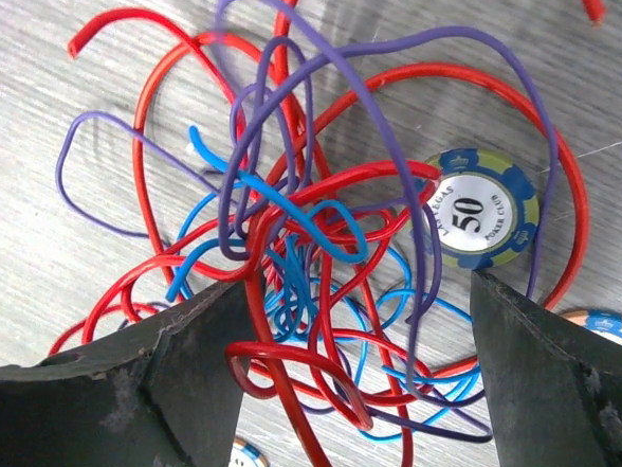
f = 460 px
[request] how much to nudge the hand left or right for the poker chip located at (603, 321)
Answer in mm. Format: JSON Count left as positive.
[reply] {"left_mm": -75}
